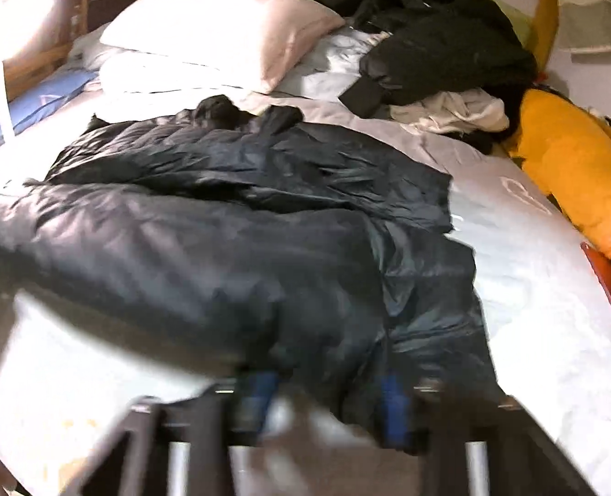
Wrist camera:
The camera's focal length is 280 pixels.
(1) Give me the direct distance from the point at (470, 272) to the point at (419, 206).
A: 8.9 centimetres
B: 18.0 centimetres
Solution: A
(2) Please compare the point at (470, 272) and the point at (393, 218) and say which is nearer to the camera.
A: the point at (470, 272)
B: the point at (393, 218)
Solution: A
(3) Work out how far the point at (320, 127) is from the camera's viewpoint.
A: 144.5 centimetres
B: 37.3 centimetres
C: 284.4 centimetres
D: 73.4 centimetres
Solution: B
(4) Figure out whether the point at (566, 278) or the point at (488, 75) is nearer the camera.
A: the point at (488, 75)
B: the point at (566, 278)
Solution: B
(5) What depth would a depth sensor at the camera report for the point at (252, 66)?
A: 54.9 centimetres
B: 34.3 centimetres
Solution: A
